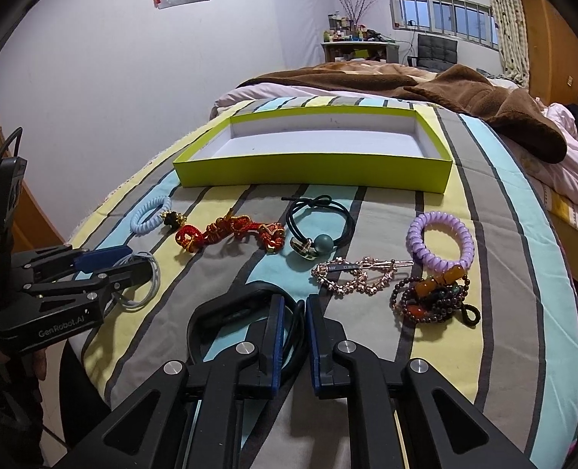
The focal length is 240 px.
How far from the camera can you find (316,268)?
13.7 cm

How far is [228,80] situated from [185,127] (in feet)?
1.500

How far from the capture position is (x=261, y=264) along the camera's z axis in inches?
5.97

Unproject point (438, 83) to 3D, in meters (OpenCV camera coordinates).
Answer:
(0.492, -0.512, 0.541)

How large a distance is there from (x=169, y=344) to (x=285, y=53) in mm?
2215

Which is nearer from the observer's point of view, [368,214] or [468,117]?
[368,214]

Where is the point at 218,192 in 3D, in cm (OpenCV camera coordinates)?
(-7.1, -4.3, 22.9)

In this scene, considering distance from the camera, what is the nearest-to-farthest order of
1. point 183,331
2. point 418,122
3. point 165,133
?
point 183,331 → point 418,122 → point 165,133

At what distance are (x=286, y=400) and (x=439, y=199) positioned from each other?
0.191 m

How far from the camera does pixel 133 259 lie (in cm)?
16.6

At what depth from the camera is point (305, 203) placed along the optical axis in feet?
0.599

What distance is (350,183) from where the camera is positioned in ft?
0.649

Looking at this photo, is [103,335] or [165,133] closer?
[103,335]

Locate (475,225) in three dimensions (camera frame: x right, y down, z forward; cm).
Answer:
(14.8, -0.9, 14.4)

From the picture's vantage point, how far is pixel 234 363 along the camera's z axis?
2.56 inches

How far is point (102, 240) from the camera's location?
0.706ft

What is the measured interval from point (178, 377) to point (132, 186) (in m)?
0.340

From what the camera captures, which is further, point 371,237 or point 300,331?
point 371,237

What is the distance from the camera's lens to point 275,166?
202 mm

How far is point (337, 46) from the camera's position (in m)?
1.932

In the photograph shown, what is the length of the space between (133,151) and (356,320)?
1378 millimetres

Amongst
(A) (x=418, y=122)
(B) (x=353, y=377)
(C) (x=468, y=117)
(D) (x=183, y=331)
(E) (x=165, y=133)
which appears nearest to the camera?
(B) (x=353, y=377)

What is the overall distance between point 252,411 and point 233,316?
0.177 feet
